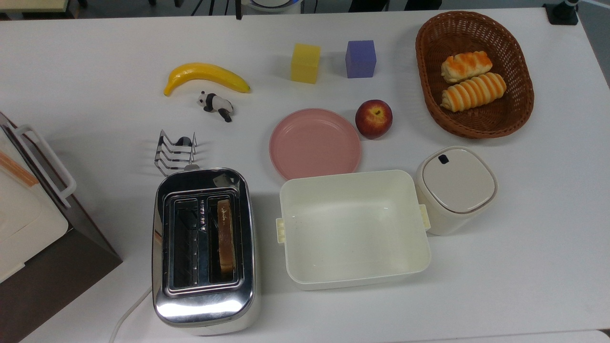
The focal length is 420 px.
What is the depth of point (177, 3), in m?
0.624
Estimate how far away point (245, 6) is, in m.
0.615
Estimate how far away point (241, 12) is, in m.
0.619
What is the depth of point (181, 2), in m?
0.634
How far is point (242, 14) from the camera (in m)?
0.622
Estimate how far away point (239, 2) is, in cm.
60.2
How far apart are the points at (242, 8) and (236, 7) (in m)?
0.009
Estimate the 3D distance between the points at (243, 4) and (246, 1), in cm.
0.9
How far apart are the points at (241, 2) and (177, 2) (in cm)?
9.7
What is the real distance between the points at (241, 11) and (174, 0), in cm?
9.9
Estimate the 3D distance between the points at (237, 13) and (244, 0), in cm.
2.3
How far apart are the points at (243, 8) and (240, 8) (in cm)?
0.3
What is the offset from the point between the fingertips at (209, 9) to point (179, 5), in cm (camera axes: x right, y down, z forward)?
-4.4, -0.4, -0.3
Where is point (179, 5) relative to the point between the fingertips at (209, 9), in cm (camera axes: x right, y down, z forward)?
-4.4, -0.3, -0.6
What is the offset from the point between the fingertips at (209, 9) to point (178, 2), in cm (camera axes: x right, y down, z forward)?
-4.3, -0.6, -1.1
